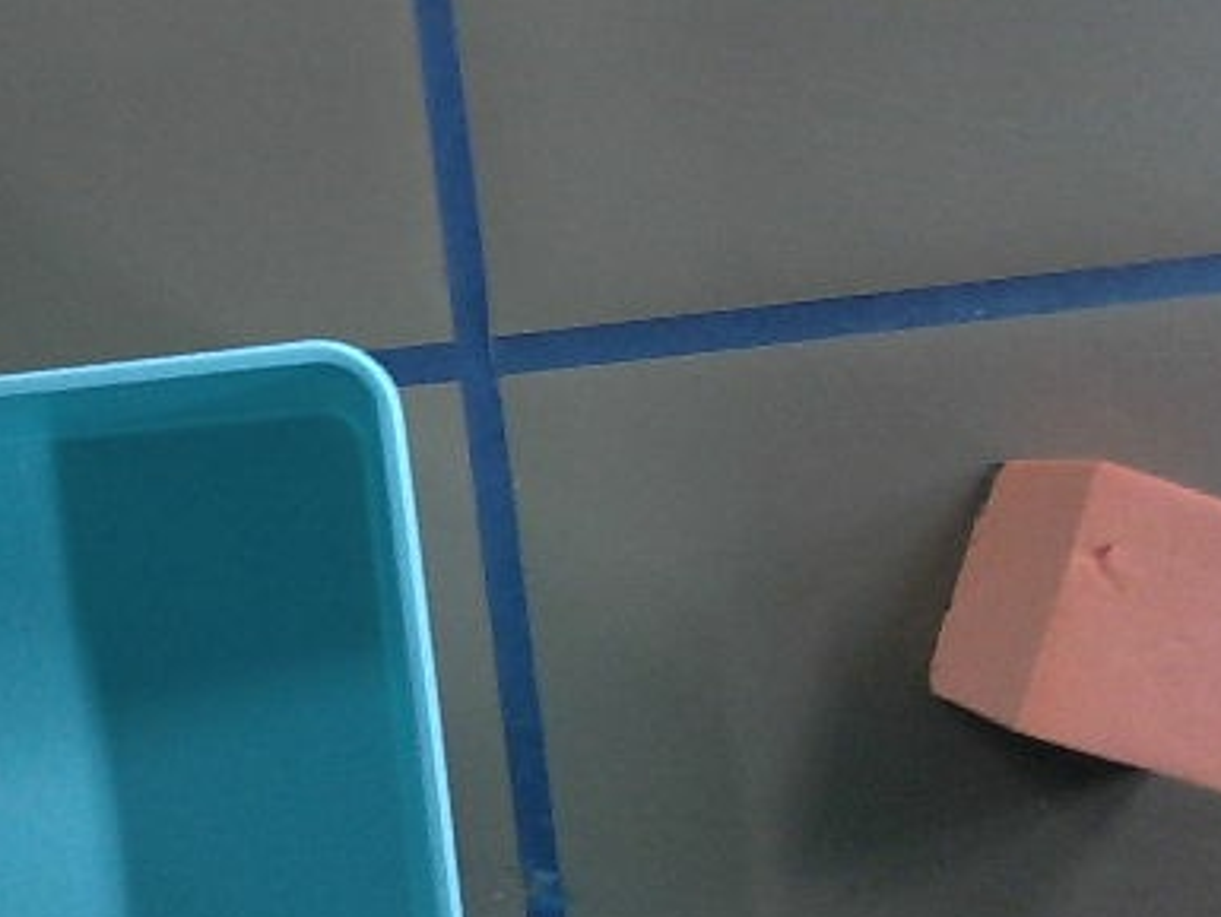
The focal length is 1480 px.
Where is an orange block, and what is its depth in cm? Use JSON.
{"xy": [1152, 623], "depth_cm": 31.4}
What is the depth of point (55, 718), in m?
0.375
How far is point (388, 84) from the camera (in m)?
0.371
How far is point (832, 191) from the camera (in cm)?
37.0
